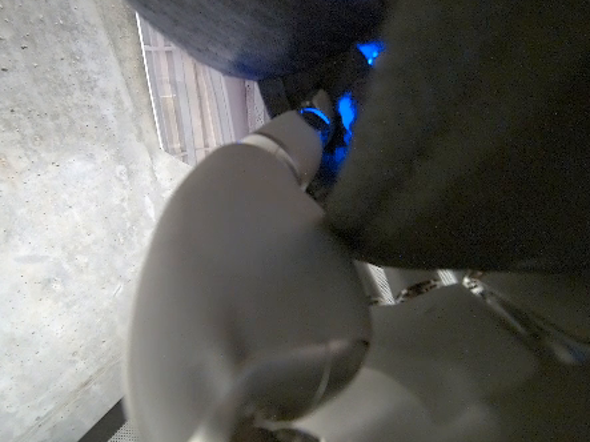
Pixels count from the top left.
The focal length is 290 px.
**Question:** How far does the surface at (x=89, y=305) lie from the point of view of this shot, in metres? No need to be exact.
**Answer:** 0.85 m.

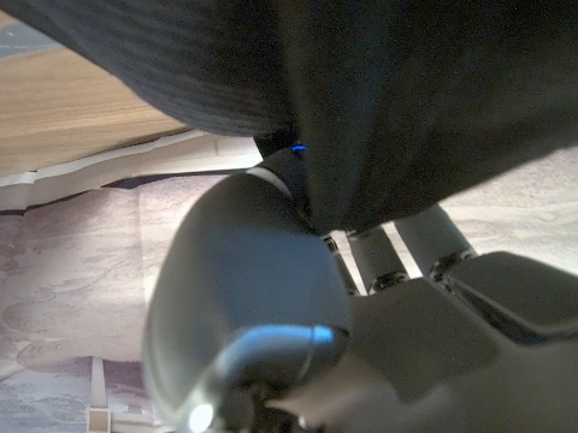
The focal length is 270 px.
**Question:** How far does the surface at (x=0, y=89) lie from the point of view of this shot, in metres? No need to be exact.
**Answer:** 0.18 m.

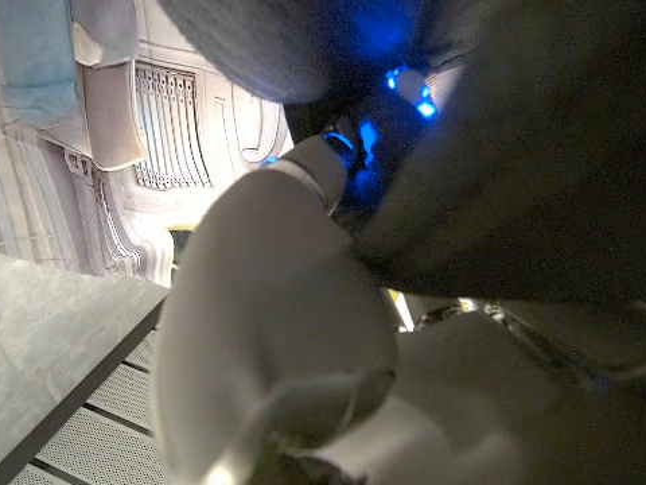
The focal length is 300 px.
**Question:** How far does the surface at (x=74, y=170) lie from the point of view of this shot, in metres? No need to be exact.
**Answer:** 0.63 m.

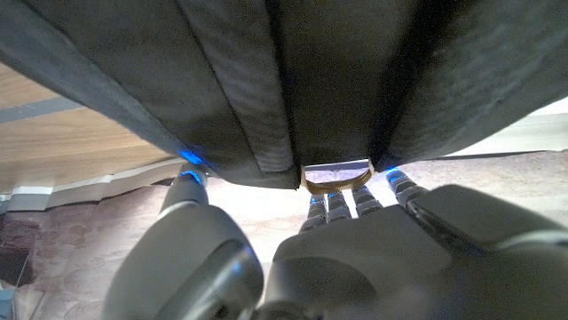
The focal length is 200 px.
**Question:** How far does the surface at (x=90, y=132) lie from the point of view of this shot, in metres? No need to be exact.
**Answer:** 0.25 m.

